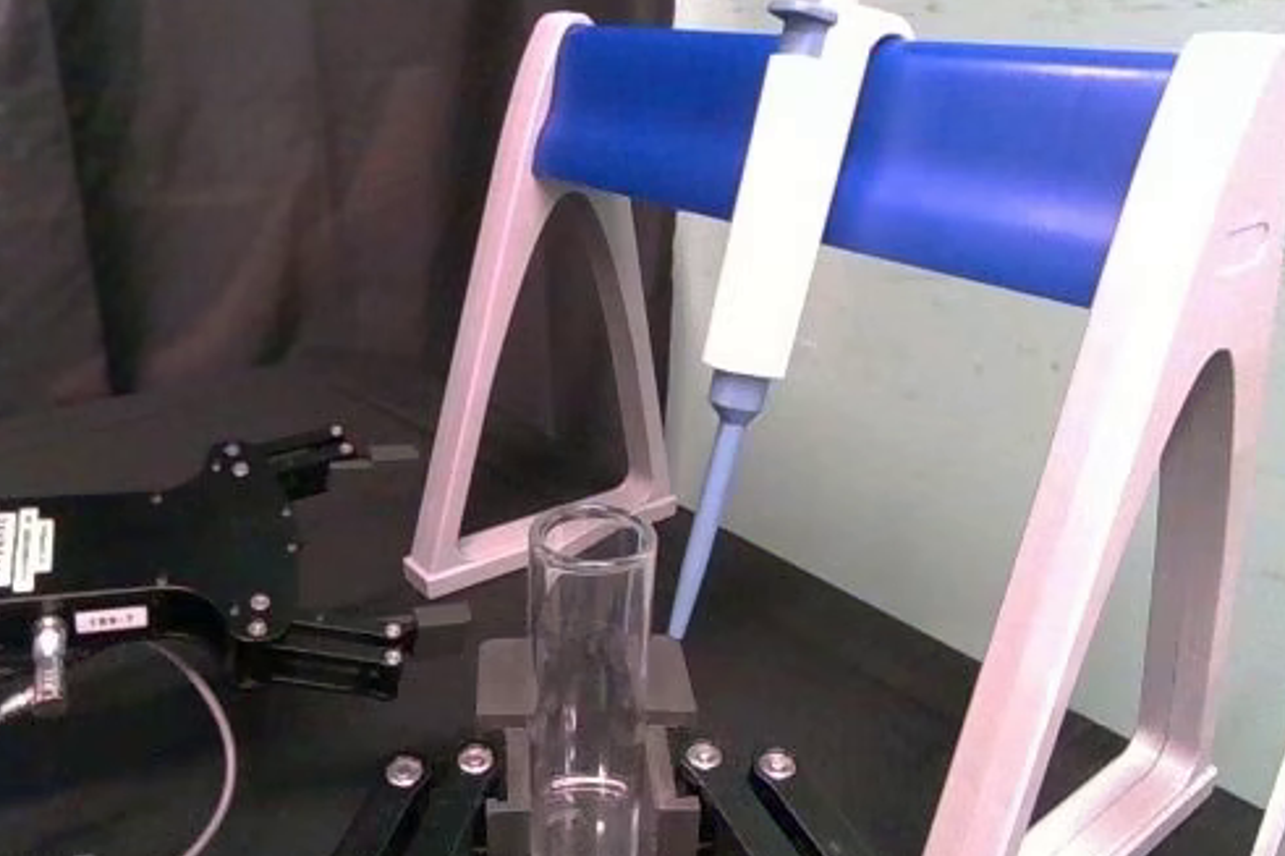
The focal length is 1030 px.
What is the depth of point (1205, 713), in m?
0.36
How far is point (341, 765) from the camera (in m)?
0.40
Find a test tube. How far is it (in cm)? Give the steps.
Position in the image: (582, 702)
Edge pixels: (537, 693), (645, 693)
Apparent size = 645 - 537 = 108 px
Real size ≈ 1.5 cm
Distance = focal length × real size / apparent size = 1030 × 1.5 / 108 = 14.3 cm
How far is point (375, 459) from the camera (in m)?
0.39
